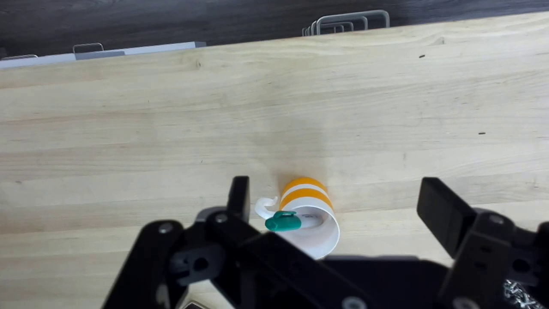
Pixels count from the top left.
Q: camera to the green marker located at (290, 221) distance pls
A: It's roughly 32.8cm from the lens.
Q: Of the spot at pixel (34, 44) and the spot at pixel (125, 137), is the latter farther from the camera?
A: No
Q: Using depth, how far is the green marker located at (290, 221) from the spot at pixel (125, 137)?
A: About 24.9cm apart.
